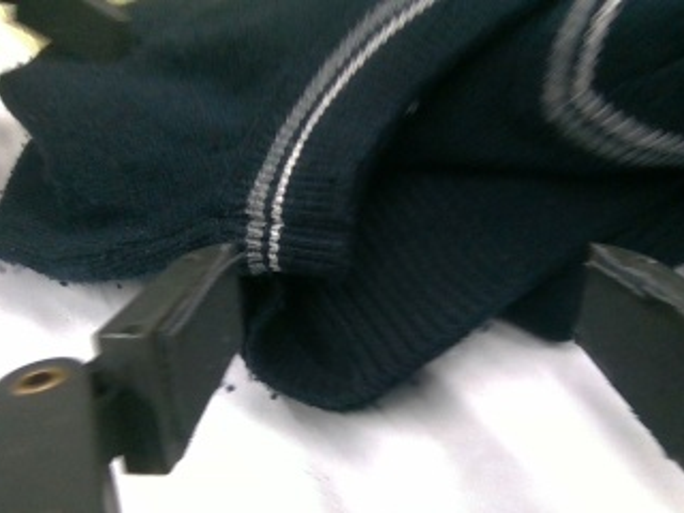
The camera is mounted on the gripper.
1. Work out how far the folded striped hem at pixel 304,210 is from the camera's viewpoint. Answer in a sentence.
The camera is separated from the folded striped hem at pixel 304,210 by 5.4 inches.
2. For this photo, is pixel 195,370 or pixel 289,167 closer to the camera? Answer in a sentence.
Between pixel 289,167 and pixel 195,370, the nearer to the camera turns out to be pixel 195,370.
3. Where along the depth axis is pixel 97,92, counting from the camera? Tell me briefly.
Pixel 97,92 lies at roughly 6.7 inches from the camera.
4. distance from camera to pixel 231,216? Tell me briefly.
The camera is separated from pixel 231,216 by 5.8 inches.
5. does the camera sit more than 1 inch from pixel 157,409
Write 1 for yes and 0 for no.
1
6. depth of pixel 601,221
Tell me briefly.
From the lens, pixel 601,221 is about 5.9 inches away.
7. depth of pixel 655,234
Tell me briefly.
The camera is separated from pixel 655,234 by 6.2 inches.
